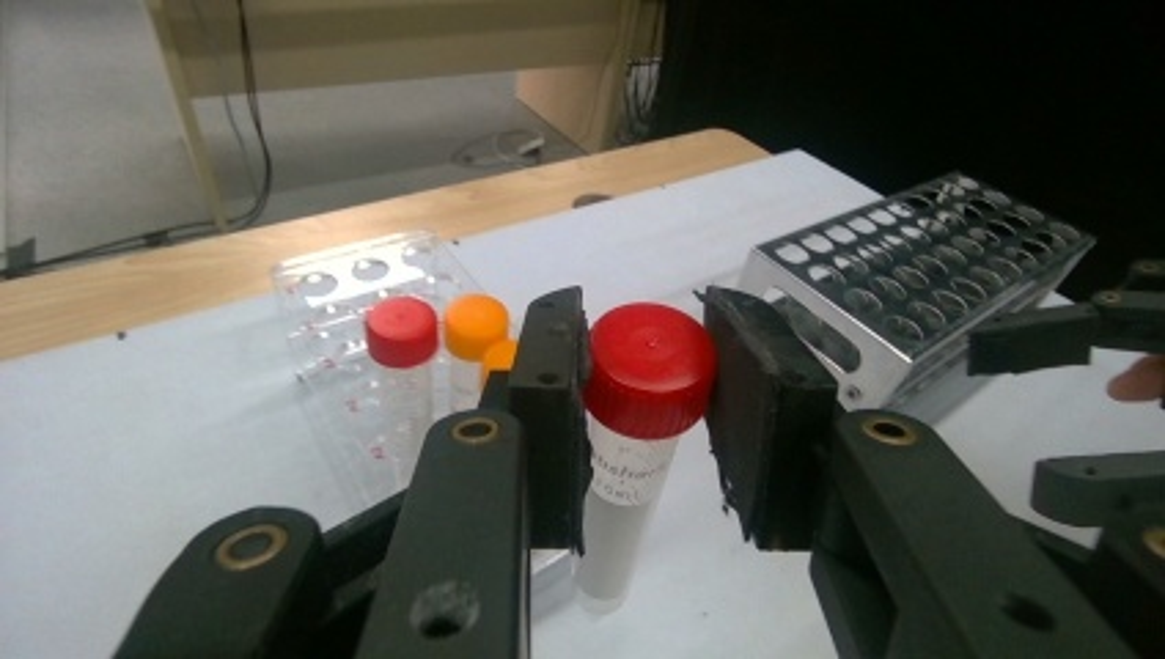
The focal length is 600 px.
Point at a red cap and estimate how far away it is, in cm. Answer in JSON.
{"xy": [652, 352], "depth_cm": 10.1}
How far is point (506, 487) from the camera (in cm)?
6.2
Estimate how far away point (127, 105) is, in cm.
191.6
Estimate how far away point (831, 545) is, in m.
0.076
